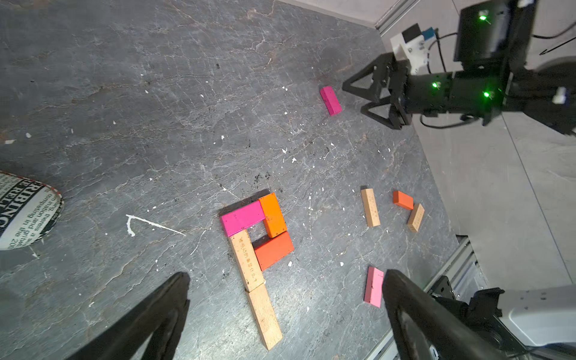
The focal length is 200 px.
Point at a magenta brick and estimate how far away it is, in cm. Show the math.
Pixel: (328, 96)
Opposite edges: (324, 87), (336, 113)
Span in pixels = sqrt((336 - 324)**2 + (113 - 87)**2) = 29 px
Actual span ~ 6.1 cm
Depth = focal length * actual span / span in pixels = 200 * 6.1 / 29 = 42.1 cm
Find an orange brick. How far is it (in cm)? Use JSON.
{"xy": [403, 200], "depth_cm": 50.1}
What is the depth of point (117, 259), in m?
0.22
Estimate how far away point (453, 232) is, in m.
0.62
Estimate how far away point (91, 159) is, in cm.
23.3
